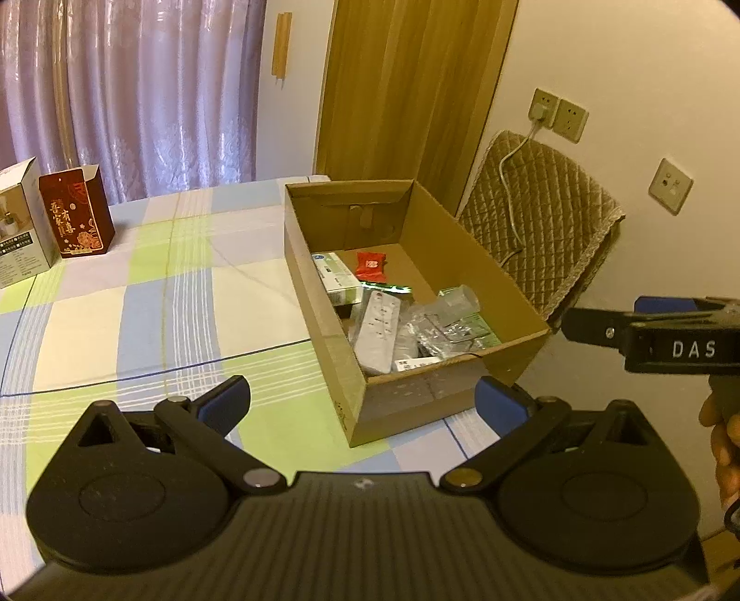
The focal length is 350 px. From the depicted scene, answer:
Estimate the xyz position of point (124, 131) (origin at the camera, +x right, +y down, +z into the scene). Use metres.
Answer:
(-1.018, -0.693, 1.077)

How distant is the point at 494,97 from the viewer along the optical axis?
82.2 centimetres

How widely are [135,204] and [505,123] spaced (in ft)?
3.111

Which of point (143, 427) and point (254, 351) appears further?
point (254, 351)

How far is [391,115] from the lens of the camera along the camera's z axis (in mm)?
751

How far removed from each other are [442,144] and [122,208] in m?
0.816

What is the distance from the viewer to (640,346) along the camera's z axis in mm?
114

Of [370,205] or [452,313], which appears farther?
[370,205]

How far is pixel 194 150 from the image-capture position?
130.8 centimetres

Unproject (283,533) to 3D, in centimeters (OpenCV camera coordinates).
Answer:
(-1.3, 3.8, 4.5)

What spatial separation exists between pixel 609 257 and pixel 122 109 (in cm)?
174.4

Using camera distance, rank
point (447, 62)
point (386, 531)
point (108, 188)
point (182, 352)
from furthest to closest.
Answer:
point (108, 188) > point (447, 62) > point (182, 352) > point (386, 531)

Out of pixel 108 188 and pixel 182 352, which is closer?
pixel 182 352

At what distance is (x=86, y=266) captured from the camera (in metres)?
0.452

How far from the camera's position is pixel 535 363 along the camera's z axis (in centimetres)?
90.7

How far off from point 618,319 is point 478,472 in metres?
0.130

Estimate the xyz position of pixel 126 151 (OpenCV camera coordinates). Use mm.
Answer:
(-1029, -623, 1135)

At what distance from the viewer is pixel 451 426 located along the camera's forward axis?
371 millimetres

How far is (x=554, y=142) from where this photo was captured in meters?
0.700

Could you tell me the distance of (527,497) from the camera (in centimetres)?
5.1

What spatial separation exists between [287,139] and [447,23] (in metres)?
0.561

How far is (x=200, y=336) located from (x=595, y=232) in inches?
29.02

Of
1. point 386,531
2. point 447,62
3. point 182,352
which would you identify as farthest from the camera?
point 447,62
